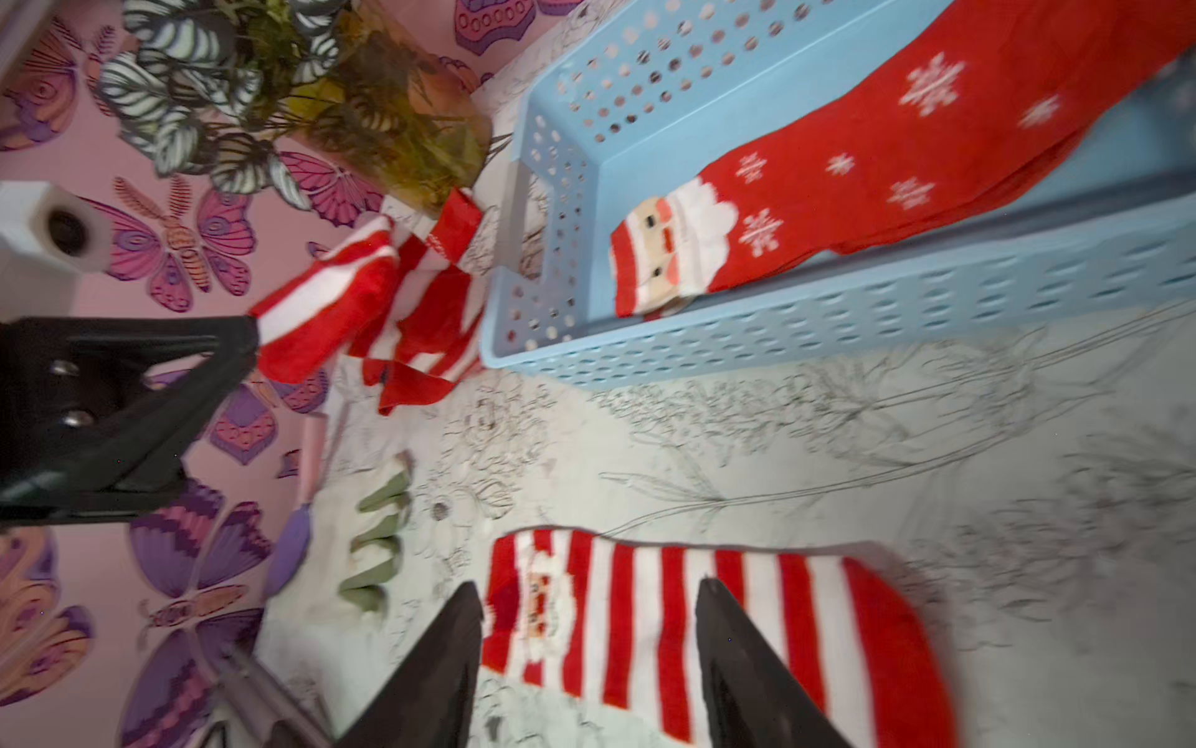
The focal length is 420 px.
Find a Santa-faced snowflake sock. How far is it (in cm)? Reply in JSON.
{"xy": [978, 107], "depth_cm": 17.3}
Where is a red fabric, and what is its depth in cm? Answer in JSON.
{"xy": [911, 707], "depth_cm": 15.0}
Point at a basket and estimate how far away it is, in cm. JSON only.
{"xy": [662, 91], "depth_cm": 29.6}
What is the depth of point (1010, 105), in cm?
16.4
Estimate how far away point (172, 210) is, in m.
0.558
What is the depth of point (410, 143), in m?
0.460
